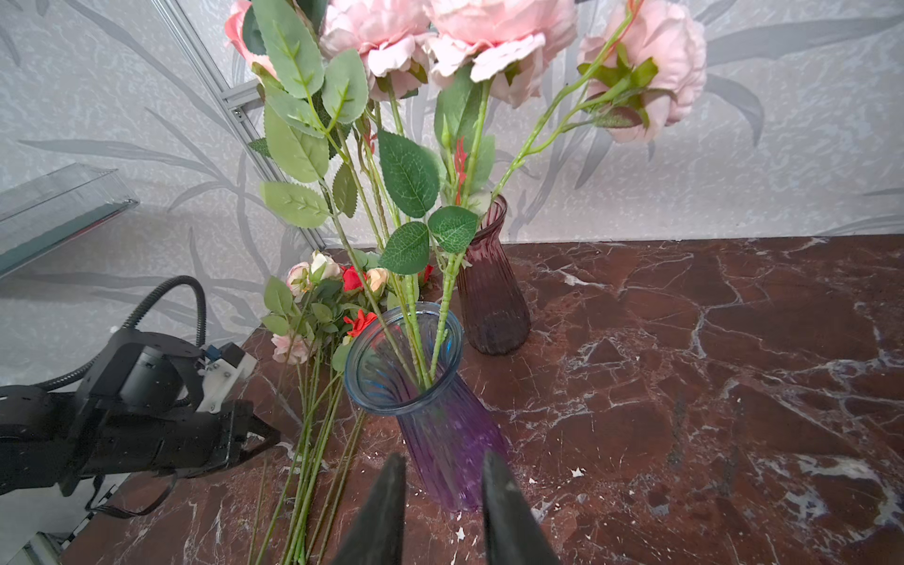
In a Ken Burns effect going from the vase at column 450, row 430 to the peach rose at column 664, row 36, does the view drift right or left?
Answer:
Right.
If the camera may only move in a straight line, which of the peach rose at column 664, row 36 or the vase at column 450, row 430 is the longer trip to bump?
Answer:
The vase.
If a tag for the gripper must sit beside it facing away from the peach rose at column 664, row 36, should it go on the gripper's right or left side?
Answer:
Left.
Would the vase at column 450, row 430 need a longer hook than the peach rose at column 664, row 36 to pull it in to the camera?
Answer:
Yes.
